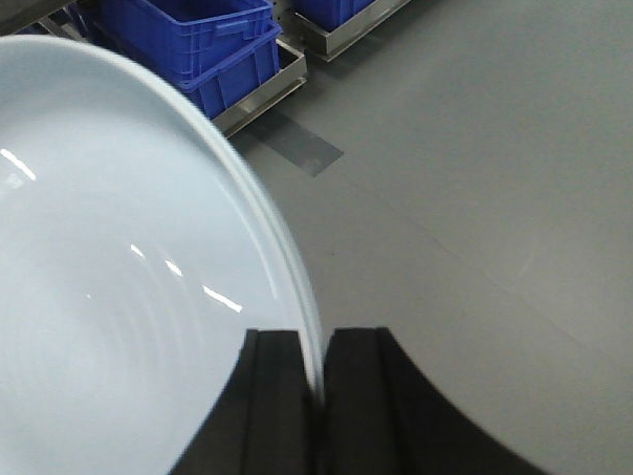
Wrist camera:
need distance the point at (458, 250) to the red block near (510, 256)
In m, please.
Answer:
I can't find the red block in this picture.
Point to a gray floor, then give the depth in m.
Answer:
(483, 199), 1.5 m
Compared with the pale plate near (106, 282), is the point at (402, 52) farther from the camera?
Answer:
Yes
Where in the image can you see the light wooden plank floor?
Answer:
I'd need a view that shows the light wooden plank floor, and this one doesn't.
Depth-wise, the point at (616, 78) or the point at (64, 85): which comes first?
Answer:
The point at (64, 85)
